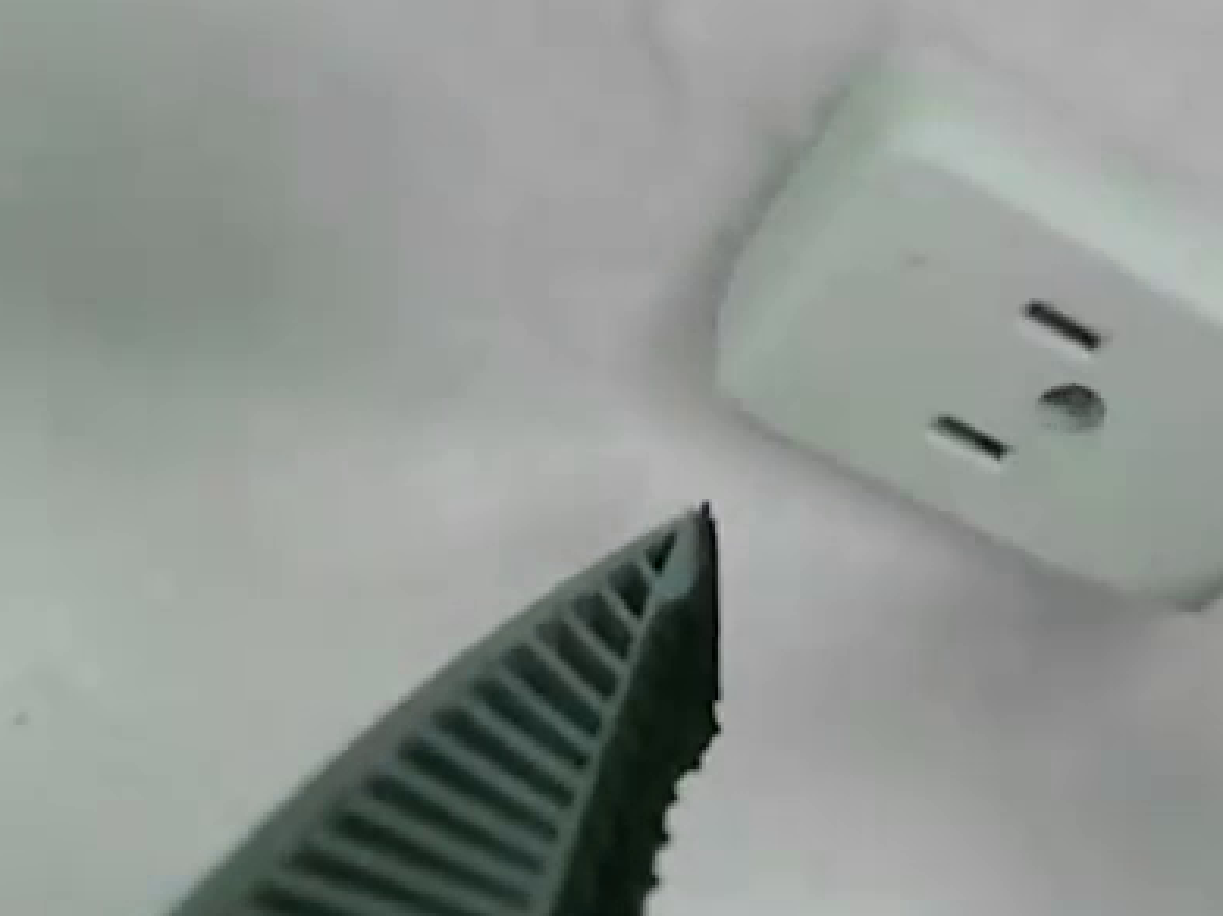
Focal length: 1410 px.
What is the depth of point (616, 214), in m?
0.124
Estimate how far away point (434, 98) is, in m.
0.119
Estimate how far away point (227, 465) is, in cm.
13.8
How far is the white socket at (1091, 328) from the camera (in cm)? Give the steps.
Physical span ≈ 3.5 cm
Edges: (973, 528), (1165, 205)
Span in pixels = √((1165 - 973)² + (528 - 205)²) = 376 px
Depth = focal length × physical span / span in pixels = 1410 × 3.5 / 376 = 13.1 cm
